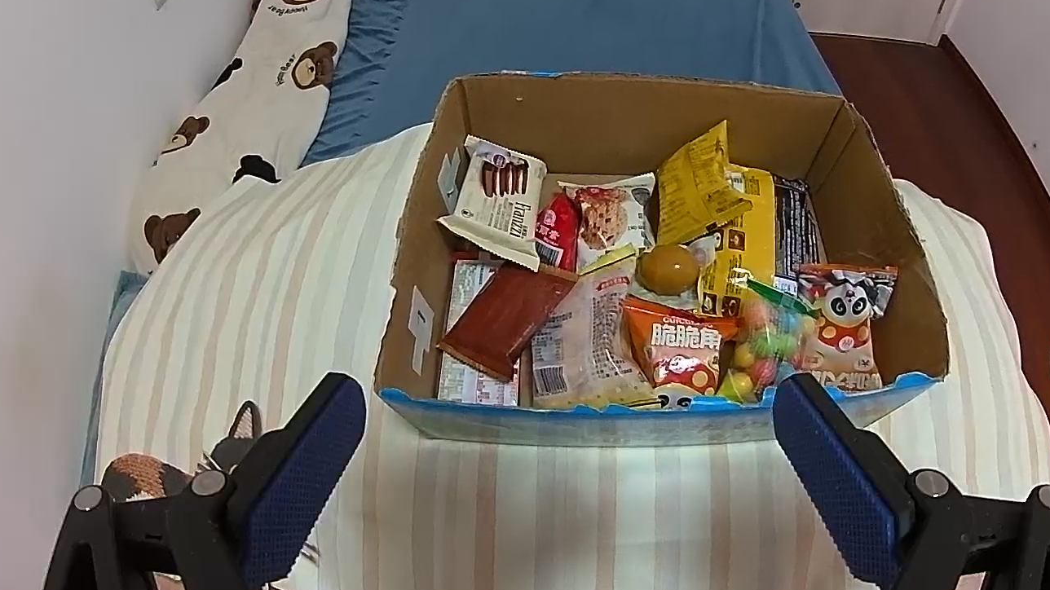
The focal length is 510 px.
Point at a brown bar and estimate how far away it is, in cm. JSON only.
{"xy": [505, 319], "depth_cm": 33.1}
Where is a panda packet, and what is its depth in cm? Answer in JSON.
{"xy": [844, 319], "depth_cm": 30.8}
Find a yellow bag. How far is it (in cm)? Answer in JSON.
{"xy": [696, 180], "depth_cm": 36.6}
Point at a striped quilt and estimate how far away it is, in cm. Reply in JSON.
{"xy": [531, 517], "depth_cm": 29.2}
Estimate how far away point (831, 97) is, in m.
0.361
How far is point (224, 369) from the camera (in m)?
0.339
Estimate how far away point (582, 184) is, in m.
0.408
